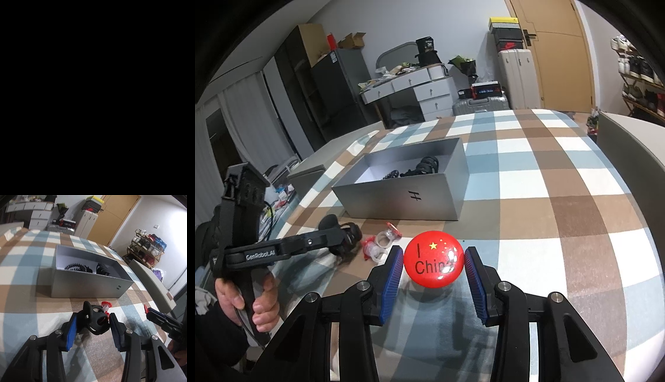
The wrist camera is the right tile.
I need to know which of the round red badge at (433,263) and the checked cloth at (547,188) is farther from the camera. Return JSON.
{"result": "checked cloth"}
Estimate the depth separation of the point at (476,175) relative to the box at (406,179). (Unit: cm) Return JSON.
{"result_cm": 8.0}
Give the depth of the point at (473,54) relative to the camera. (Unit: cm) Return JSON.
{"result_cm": 145.2}
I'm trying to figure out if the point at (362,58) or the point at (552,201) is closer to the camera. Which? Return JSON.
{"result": "point at (552,201)"}
